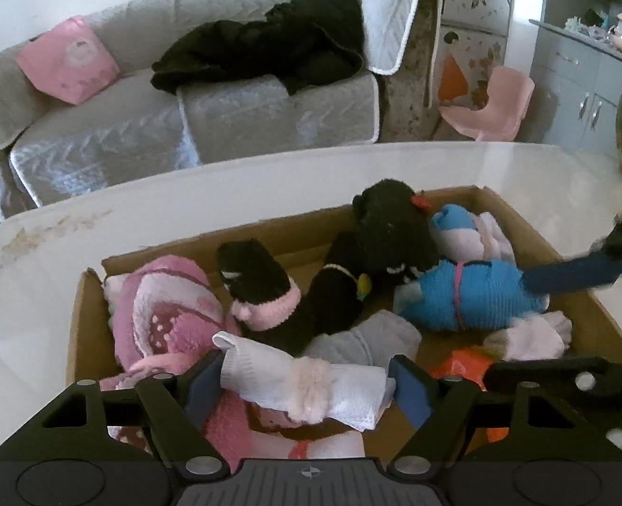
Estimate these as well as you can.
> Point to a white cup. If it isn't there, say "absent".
absent
> Does this frame include the glossy white table?
Yes
> How far are pixel x=193, y=206 and the pink-and-white fluffy sock roll at pixel x=160, y=309 from each other? If it isn't there, say "absent".
Best guess: 20.2 centimetres.
